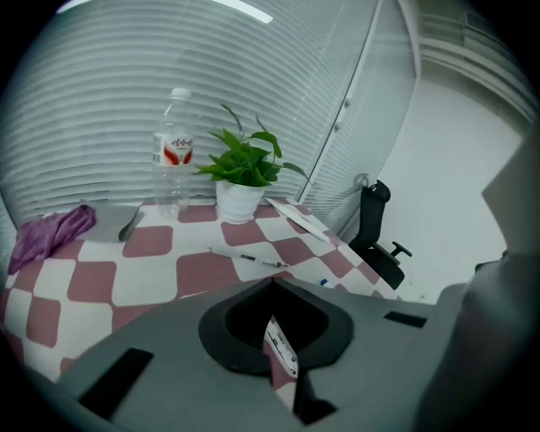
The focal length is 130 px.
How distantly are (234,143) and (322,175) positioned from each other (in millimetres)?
495

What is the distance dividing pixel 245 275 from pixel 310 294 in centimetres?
13.2

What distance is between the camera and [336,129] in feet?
1.311

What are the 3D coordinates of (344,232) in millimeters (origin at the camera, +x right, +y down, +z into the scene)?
(1012, 229, 1585)

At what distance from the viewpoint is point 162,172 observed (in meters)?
0.164

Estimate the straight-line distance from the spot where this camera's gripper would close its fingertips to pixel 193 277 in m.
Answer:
0.125

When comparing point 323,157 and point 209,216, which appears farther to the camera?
point 323,157

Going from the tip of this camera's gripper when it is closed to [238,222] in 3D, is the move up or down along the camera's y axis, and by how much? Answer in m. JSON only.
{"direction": "up", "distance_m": 0.039}

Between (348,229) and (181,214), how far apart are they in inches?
71.43

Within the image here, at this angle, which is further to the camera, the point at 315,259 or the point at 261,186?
the point at 315,259

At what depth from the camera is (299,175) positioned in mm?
509

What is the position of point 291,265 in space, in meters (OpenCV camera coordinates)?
(0.039, 0.092, 0.225)

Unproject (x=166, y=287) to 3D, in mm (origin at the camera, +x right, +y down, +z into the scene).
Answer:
(-133, 92, 123)

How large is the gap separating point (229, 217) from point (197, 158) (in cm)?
17.4

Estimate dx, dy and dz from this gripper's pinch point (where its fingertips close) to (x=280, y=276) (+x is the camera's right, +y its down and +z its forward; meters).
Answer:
(0.008, 0.047, 0.088)

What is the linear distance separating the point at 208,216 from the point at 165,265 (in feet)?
0.453

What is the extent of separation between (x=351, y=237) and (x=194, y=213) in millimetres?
1827

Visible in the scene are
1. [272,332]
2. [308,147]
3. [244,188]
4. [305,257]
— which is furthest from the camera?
[308,147]

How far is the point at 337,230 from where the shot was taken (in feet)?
4.677

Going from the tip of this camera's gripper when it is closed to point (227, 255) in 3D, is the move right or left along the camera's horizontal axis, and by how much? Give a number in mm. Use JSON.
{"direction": "left", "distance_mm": 79}

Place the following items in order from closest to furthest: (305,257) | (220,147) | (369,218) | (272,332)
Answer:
(272,332) → (305,257) → (220,147) → (369,218)

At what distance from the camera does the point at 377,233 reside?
1.107m

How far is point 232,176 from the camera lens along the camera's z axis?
0.194m

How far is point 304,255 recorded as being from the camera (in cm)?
25.7

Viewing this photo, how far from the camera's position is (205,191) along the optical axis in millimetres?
334

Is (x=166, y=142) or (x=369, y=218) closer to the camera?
(x=166, y=142)

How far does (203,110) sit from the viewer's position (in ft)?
0.694
